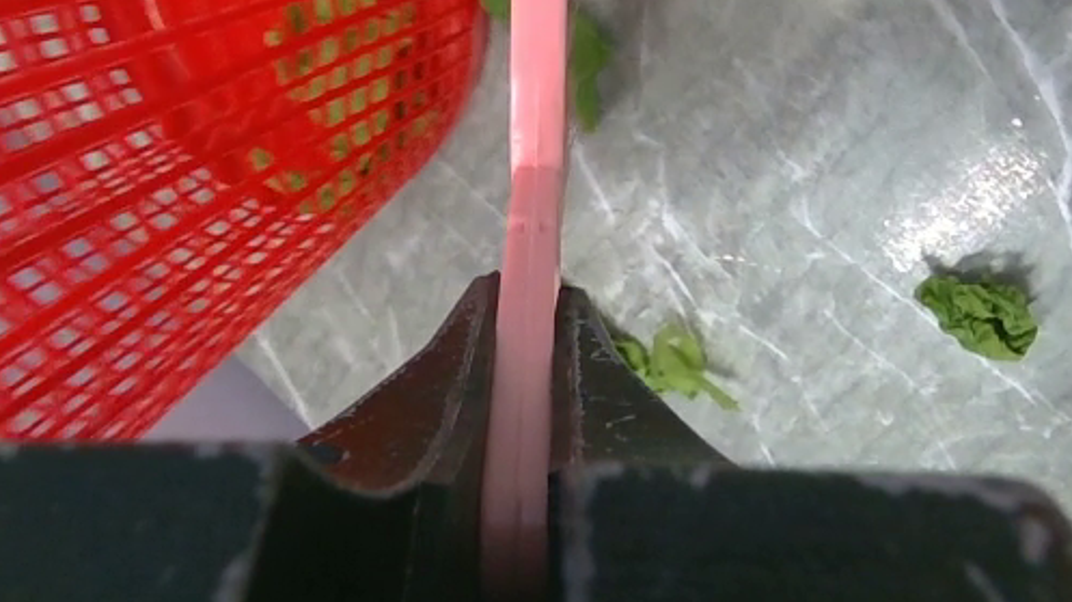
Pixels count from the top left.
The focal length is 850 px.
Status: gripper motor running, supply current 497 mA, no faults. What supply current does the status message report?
497 mA
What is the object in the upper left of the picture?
A red plastic basket
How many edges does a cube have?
A cube has 12 edges.
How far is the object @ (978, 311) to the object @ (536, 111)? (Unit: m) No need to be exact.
0.18 metres
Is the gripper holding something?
Yes, the gripper is holding a long pink object.
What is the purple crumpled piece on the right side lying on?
The crumpled piece there is green, and it's on a grey, marbled surface.
